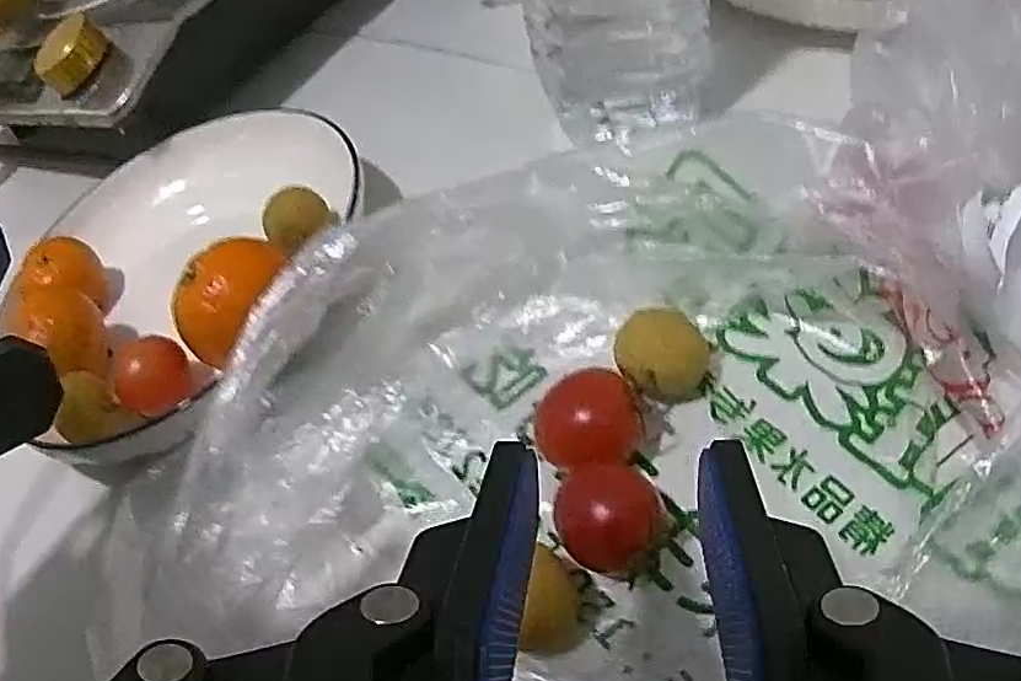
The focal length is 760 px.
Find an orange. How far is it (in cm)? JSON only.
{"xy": [220, 283], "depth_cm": 21.0}
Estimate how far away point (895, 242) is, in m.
0.181
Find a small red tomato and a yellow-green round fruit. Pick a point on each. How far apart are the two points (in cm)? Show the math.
Small red tomato: pixel (589, 416), depth ≈ 18.5 cm
Yellow-green round fruit: pixel (657, 349), depth ≈ 20.2 cm
Offset across the image ≈ 2.3 cm
Depth offset = 20.2 - 18.5 = 1.7 cm
Distance = √(offset across the image² + depth offset²) = √(2.3² + 1.7²) = 2.9 cm
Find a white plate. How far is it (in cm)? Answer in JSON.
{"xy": [199, 188], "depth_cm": 30.7}
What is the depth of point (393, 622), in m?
0.075
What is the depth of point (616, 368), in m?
0.222
